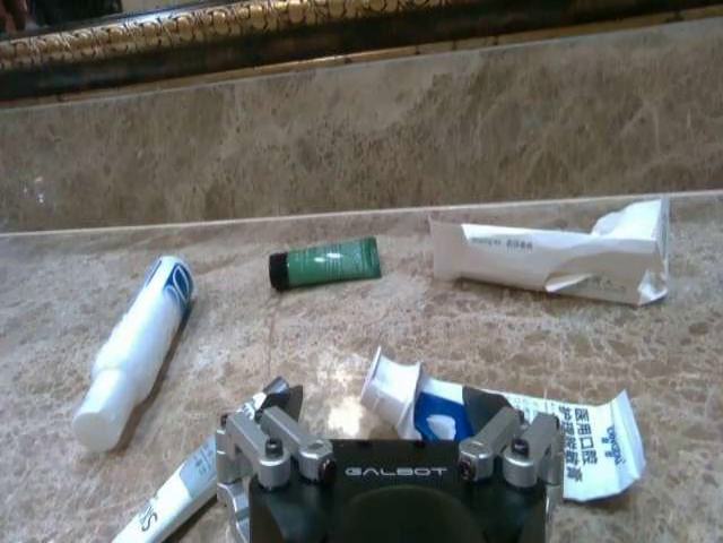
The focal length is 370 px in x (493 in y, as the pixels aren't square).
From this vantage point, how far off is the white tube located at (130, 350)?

0.25 metres, roughly.

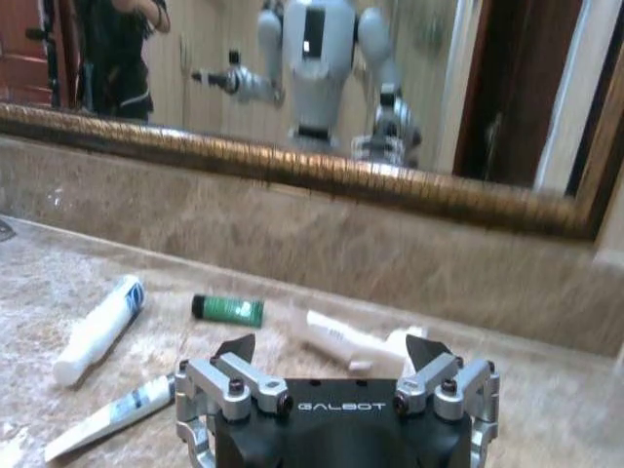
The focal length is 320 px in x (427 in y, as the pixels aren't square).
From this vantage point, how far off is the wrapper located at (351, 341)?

0.40 metres, roughly.

